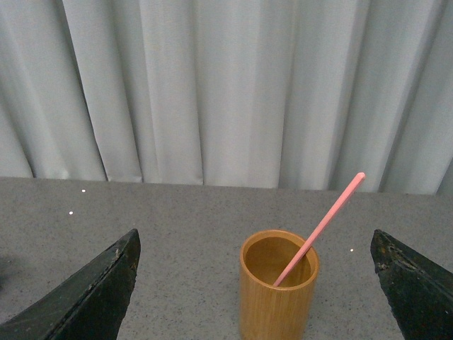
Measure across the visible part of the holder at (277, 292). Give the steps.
True size ≈ 7.5 cm
Edges: (240, 284), (314, 285)
Size in pixels = √((314 − 240)² + (285 − 284)²) = 74 px
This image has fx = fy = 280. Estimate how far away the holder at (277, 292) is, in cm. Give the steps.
Distance = focal length × true size ÷ size in pixels = 280 × 7.5 ÷ 74 = 28.4 cm
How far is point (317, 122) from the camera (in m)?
0.570
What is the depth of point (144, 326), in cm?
35.9
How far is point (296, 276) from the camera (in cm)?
32.2
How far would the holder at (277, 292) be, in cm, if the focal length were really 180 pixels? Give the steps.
Distance = focal length × true size ÷ size in pixels = 180 × 7.5 ÷ 74 = 18.2 cm
